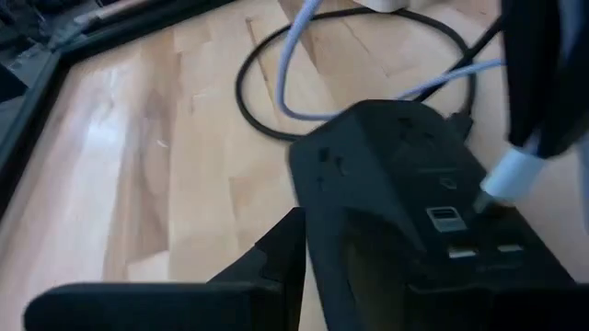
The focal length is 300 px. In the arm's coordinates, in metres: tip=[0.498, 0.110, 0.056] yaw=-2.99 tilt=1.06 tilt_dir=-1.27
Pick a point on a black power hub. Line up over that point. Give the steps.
Black power hub: pixel (396, 175)
Spot straight below the gripper: (331, 238)
Gap right in the picture ≈ 0.028 m
Gap up in the picture ≈ 0.011 m
Picture right, in the arm's axes = (cos(yaw), sin(yaw)) = (cos(-2.99), sin(-2.99)) = (-0.989, -0.151)
Picture up, in the arm's axes = (-sin(yaw), cos(yaw)) = (0.151, -0.989)
Move = gap right × picture right + gap up × picture up = 0.028 × (-0.989, -0.151) + 0.011 × (0.151, -0.989) = (-0.026, -0.015) m
Target = tip + move = (0.498, 0.110) + (-0.026, -0.015) = (0.472, 0.095) m
Distance to move = √((-0.026)² + (-0.015)²) = 0.030 m
Already lined up (within 0.02 m)? 0.030 ≥ 0.02, so no
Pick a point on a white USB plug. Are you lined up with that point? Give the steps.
White USB plug: pixel (511, 175)
Spot straight below the gripper: (331, 238)
Gap right in the picture ≈ 0.061 m
Gap up in the picture ≈ 0.001 m
Picture right, in the arm's axes = (cos(yaw), sin(yaw)) = (cos(-2.99), sin(-2.99)) = (-0.989, -0.151)
Picture up, in the arm's axes = (-sin(yaw), cos(yaw)) = (0.151, -0.989)
Move = gap right × picture right + gap up × picture up = 0.061 × (-0.989, -0.151) + 0.001 × (0.151, -0.989) = (-0.060, -0.010) m
Target = tip + move = (0.498, 0.110) + (-0.060, -0.010) = (0.438, 0.100) m
Distance to move = √((-0.060)² + (-0.010)²) = 0.061 m
Lined up (within 0.02 m)? 0.061 ≥ 0.02, so no
